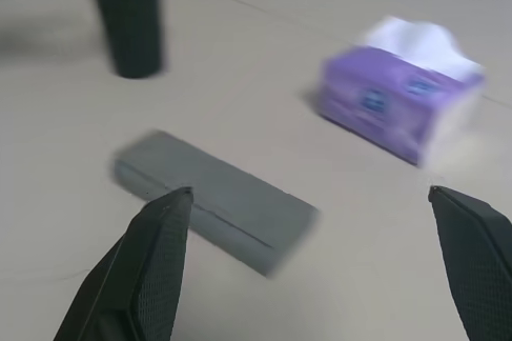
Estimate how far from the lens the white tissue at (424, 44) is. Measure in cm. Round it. The range from the camera to the white tissue at (424, 44) is 40cm.
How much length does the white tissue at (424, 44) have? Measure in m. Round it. The true length of the white tissue at (424, 44), not its pixel size, is 0.11m.
